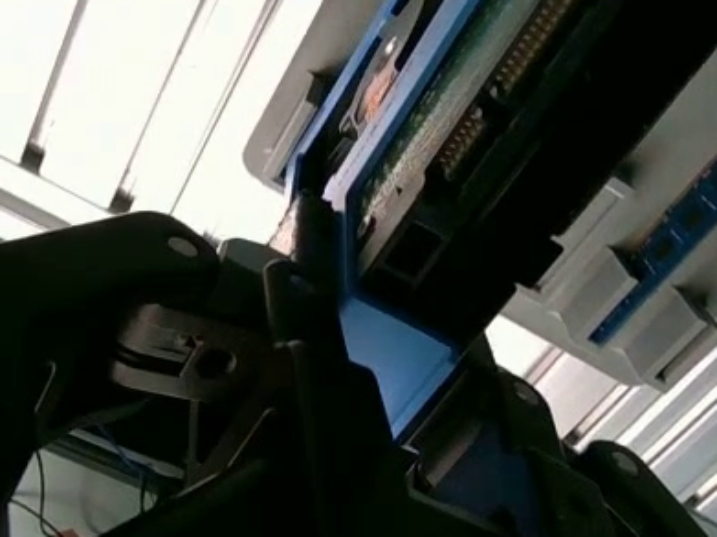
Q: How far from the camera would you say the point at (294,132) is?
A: The camera is 27.5 cm from the point at (294,132).
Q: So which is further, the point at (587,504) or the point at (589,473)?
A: The point at (589,473) is more distant.
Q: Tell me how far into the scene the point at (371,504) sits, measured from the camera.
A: The depth is 7.4 cm.
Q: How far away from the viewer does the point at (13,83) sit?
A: 28.2 cm from the camera.
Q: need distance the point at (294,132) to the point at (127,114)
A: Roughly 6.9 cm in a straight line.
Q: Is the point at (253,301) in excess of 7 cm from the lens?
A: yes
